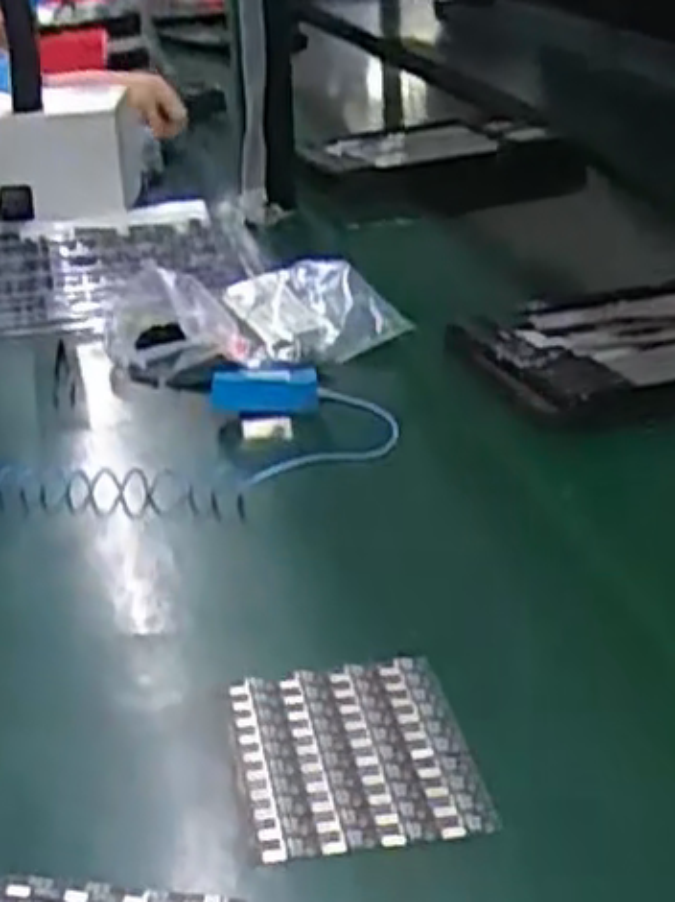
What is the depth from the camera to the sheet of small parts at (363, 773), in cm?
45.9
